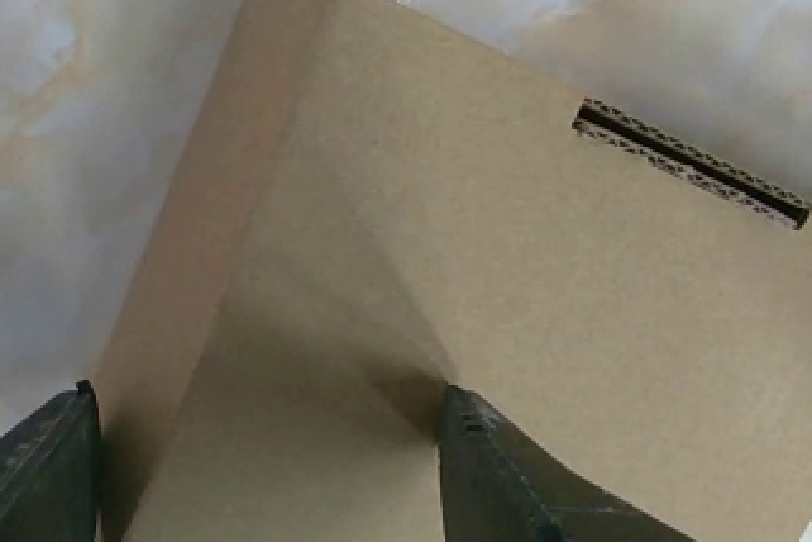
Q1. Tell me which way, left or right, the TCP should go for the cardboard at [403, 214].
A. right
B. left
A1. A.

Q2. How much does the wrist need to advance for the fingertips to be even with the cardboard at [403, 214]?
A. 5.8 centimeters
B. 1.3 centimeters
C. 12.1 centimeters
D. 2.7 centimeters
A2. B.

